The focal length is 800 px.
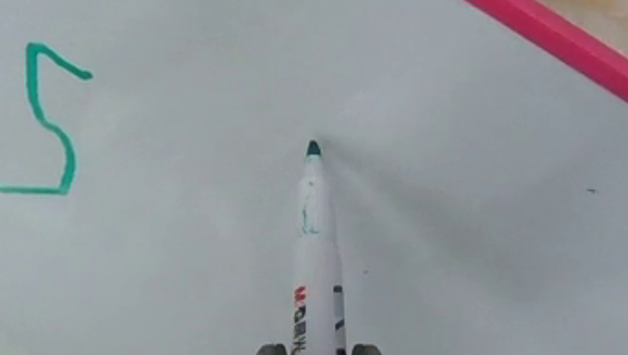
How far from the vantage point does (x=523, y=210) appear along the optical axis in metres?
0.19

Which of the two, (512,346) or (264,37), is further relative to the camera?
(512,346)

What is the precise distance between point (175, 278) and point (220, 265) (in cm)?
1.7

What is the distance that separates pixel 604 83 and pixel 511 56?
0.065 ft

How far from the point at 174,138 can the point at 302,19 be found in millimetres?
52

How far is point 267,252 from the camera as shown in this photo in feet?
0.72

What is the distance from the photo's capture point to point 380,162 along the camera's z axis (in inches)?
7.50

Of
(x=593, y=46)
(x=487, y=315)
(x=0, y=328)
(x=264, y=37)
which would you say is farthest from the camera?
(x=0, y=328)

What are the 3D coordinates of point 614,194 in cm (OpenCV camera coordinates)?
(6.7, 0.4, 17.6)

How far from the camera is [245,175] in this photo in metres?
0.21

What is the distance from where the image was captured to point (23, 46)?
204 mm

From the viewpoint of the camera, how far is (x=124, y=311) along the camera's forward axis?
25.4cm

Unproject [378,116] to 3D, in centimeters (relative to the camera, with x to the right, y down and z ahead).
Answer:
(1.5, -1.3, 18.4)

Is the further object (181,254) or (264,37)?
(181,254)

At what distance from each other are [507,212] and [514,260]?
1.5 cm

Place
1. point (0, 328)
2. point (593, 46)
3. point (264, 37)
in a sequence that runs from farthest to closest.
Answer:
point (0, 328) > point (264, 37) > point (593, 46)

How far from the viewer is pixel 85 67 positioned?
0.661ft

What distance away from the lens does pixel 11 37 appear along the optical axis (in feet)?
0.67

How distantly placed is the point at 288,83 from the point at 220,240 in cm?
5.7

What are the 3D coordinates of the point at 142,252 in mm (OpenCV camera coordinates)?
(-50, 23, 235)

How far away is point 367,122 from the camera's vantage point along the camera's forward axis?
18.5 cm

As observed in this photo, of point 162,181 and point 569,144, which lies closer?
point 569,144

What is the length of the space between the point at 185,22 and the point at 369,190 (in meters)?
0.06
